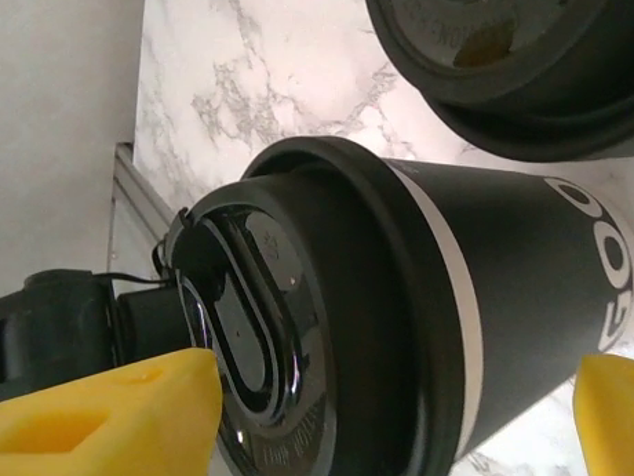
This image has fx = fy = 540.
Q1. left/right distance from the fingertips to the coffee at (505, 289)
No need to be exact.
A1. right: 2 centimetres

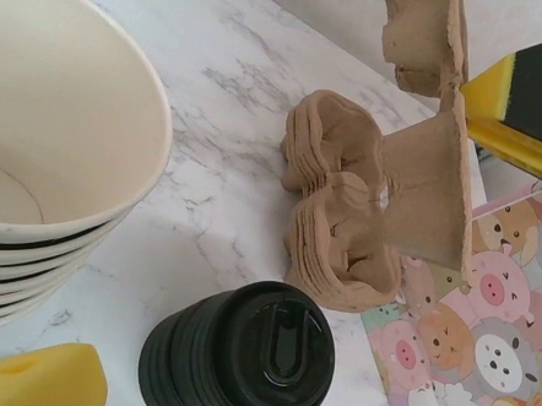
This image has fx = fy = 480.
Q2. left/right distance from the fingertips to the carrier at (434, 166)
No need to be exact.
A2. right: 4 centimetres

